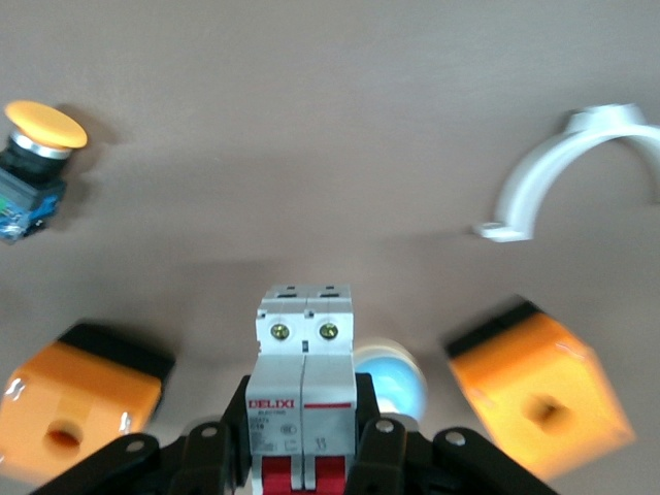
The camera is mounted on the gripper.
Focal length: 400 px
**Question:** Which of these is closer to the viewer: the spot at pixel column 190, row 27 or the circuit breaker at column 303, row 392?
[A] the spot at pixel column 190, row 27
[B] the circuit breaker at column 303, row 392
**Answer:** [B] the circuit breaker at column 303, row 392

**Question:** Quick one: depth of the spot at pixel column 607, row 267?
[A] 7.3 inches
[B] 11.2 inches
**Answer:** [B] 11.2 inches

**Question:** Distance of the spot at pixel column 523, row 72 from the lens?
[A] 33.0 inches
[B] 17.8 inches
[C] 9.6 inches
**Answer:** [C] 9.6 inches

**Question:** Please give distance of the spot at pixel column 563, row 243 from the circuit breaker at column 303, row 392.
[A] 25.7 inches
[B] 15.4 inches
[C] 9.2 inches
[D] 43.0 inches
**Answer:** [C] 9.2 inches

